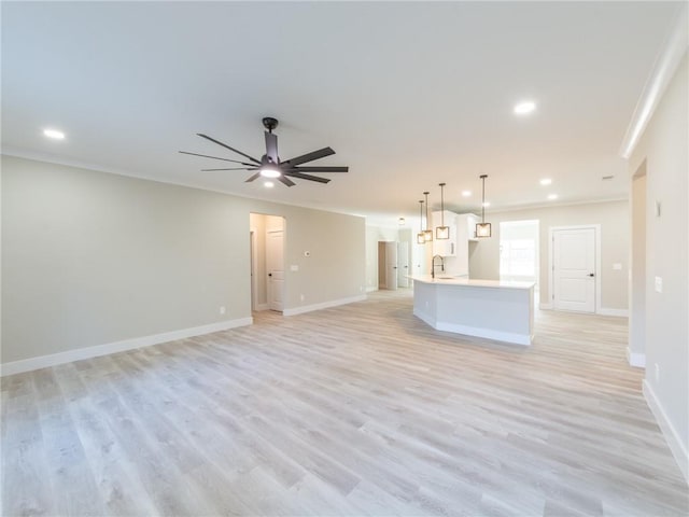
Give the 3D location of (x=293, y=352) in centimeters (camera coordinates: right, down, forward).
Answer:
(-76, 140, 437)

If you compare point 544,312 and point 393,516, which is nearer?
point 393,516

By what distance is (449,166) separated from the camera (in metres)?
4.24

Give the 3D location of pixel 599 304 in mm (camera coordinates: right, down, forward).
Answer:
(5932, 1066, 6836)

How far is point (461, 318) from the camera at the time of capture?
5230mm

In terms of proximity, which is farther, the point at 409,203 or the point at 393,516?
the point at 409,203

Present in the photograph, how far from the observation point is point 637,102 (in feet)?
8.21

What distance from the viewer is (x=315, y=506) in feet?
5.56

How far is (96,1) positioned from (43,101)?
65.0 inches

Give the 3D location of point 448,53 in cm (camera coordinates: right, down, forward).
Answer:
(67, -133, 190)

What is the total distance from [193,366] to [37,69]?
3.28 meters

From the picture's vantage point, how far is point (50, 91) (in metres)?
2.38

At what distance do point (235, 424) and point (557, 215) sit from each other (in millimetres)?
8322

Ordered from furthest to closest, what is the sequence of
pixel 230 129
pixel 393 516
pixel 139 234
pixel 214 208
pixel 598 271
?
pixel 598 271 > pixel 214 208 > pixel 139 234 > pixel 230 129 > pixel 393 516

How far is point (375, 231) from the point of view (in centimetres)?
1163

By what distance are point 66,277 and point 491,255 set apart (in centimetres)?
928

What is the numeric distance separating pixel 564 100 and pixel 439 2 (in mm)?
1672

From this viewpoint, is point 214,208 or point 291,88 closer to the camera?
point 291,88

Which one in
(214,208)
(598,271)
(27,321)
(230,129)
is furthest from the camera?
(598,271)

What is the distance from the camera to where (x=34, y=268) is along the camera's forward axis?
12.6 ft

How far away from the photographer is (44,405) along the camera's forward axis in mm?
2879

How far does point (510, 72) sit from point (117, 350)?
589 cm

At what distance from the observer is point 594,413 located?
8.58ft
